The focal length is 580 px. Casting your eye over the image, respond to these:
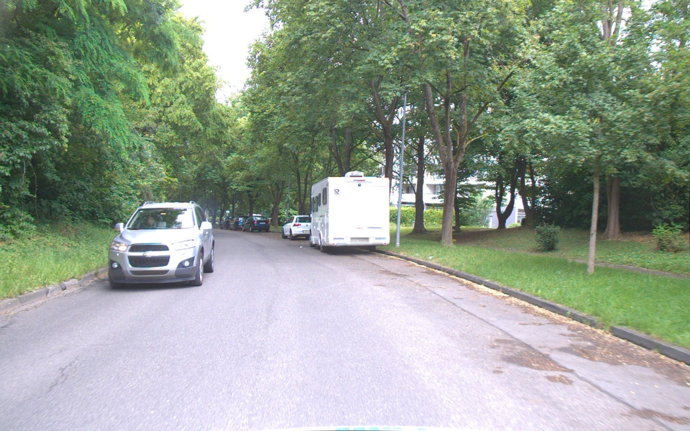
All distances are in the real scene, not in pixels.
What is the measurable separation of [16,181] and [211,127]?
922 inches

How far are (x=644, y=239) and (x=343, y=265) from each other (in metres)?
13.7

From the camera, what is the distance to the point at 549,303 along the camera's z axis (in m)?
9.52

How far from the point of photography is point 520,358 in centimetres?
643

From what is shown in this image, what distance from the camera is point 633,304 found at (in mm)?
8464

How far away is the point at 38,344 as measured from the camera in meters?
7.00

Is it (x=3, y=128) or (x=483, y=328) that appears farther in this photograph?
(x=3, y=128)

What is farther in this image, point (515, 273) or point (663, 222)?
point (663, 222)

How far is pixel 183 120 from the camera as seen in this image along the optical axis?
33313 millimetres

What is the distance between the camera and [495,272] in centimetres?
1334

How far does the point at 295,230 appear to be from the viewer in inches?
1372

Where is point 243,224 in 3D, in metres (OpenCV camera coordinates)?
(-10.40, 1.13, 56.41)

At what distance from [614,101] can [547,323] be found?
7059mm

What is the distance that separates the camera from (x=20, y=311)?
9.12 m

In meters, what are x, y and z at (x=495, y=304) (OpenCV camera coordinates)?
(2.50, 1.51, 10.01)

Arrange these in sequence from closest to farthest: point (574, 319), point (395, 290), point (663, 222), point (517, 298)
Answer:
point (574, 319), point (517, 298), point (395, 290), point (663, 222)

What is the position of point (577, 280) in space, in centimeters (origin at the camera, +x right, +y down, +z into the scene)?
(418, 120, 1067)

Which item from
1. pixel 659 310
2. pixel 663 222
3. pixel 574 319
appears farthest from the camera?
pixel 663 222

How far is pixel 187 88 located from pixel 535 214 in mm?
23843

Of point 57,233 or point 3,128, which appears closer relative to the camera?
point 3,128

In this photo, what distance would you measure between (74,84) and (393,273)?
9.49 meters

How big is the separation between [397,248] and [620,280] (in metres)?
12.0

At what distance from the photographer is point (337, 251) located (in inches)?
935
